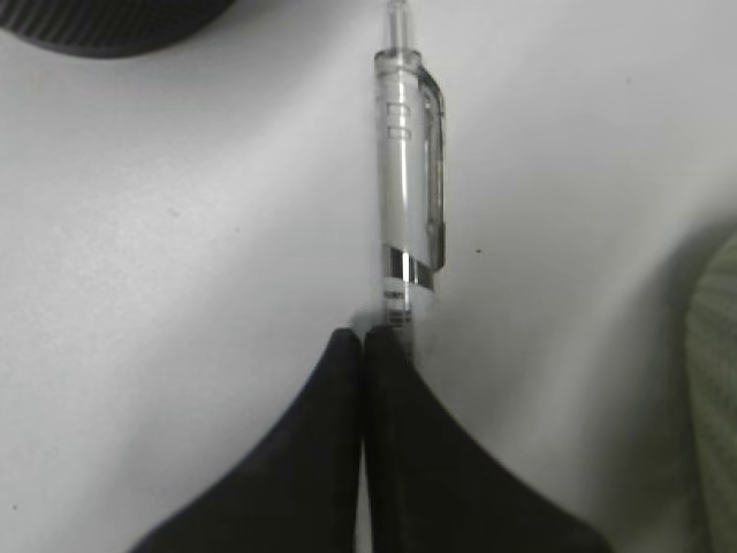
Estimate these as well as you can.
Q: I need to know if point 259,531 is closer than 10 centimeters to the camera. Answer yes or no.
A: yes
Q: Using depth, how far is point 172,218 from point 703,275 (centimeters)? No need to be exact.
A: about 12 centimeters
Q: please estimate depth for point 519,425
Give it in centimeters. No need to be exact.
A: about 13 centimeters
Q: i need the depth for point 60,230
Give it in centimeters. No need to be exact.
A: about 11 centimeters
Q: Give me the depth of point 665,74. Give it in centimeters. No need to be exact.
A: about 13 centimeters
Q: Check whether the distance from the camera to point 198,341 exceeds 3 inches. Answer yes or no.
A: yes
